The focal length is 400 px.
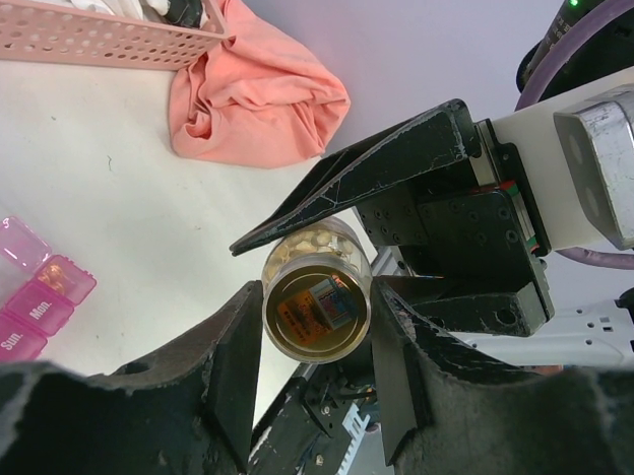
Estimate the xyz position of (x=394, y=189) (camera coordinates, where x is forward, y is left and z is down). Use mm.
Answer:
(199, -39, -24)

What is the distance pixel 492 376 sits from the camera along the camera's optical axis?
0.07m

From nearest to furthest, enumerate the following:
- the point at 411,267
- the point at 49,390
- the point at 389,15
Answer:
the point at 49,390, the point at 411,267, the point at 389,15

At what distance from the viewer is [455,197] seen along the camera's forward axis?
0.556 feet

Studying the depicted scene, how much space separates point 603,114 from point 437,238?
0.303 feet

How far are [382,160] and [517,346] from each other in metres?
0.34

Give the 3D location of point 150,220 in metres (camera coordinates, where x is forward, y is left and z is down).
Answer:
(0.409, 0.171, -0.017)

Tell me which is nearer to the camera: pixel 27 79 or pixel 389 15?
pixel 27 79

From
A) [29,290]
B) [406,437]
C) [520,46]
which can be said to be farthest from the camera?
[520,46]

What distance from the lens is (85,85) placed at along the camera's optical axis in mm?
406

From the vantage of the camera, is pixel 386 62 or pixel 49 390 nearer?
pixel 49 390

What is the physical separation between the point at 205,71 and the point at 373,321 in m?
0.49

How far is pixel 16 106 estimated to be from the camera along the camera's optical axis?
349 mm

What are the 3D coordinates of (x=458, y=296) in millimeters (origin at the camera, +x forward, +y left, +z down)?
(169, -61, 26)

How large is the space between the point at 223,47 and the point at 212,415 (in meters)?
0.56

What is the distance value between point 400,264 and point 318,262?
0.10m

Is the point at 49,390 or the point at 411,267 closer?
the point at 49,390

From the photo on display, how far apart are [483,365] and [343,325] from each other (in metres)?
0.08

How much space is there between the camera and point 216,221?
47.3 centimetres

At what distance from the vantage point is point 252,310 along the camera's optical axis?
0.11m

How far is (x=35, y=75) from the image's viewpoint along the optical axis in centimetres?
37.0

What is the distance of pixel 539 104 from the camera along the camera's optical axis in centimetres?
14.2

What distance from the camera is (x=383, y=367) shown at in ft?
0.28
